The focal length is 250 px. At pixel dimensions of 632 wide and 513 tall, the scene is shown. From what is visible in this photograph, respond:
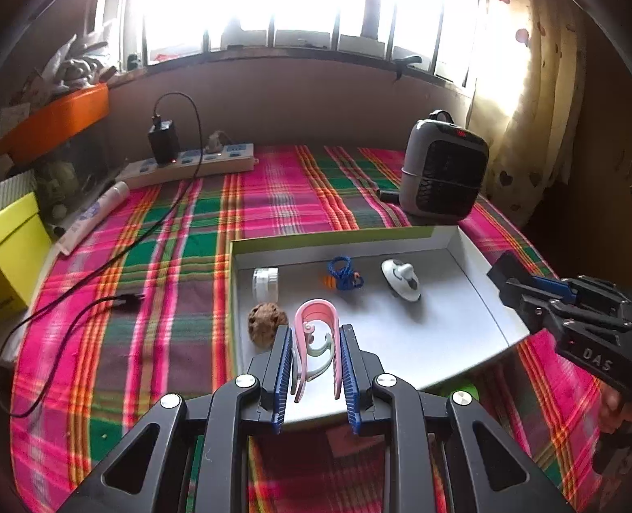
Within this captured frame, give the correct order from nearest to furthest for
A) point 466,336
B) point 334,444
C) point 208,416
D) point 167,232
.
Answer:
point 208,416
point 334,444
point 466,336
point 167,232

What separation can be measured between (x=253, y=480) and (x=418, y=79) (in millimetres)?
761

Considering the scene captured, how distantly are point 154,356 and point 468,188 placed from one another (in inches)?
15.19

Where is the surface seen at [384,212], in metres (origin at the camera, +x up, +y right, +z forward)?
(0.058, 0.089, 0.315)

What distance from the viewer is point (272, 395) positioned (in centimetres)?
7.0

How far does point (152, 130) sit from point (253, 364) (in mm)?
406

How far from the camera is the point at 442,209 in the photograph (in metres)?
0.299

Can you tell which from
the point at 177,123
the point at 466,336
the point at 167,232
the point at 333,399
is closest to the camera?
the point at 333,399

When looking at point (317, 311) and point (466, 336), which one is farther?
point (466, 336)

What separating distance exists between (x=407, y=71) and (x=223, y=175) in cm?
51.4

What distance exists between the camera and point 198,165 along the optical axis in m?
0.345

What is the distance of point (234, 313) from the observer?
166 mm

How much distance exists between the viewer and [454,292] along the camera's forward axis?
0.225 metres

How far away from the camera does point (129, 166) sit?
1.151 ft

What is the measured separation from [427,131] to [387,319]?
8.50 inches

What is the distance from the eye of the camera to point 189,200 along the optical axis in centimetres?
30.9

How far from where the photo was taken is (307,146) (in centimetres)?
48.7

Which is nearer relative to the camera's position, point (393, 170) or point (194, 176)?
point (194, 176)

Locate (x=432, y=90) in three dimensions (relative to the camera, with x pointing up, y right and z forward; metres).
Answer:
(0.445, 0.307, 0.503)

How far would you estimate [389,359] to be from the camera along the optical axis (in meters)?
0.171

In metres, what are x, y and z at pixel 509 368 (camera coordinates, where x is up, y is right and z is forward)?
(-0.101, 0.181, 0.163)

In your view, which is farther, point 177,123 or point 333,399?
point 177,123

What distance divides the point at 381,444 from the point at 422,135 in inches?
11.90
